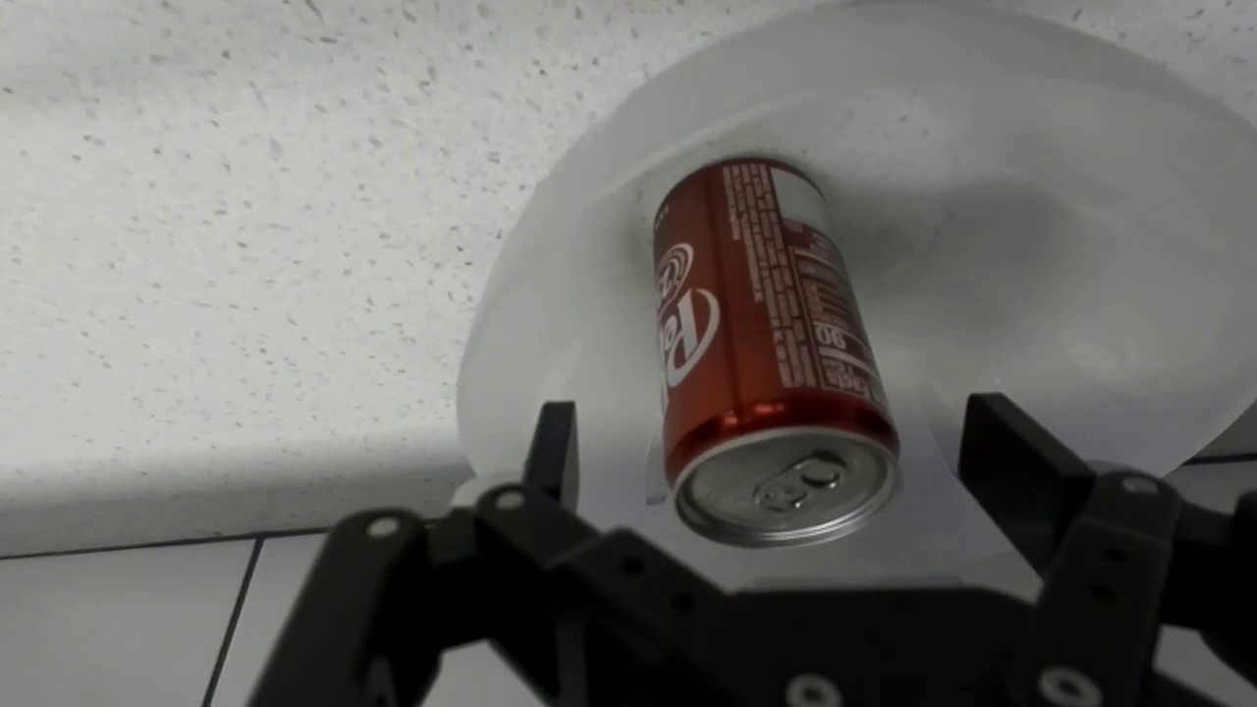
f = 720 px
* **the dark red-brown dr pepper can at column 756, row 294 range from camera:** 0.179 m
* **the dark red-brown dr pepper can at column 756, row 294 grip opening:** 0.052 m
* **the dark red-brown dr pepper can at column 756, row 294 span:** 0.113 m
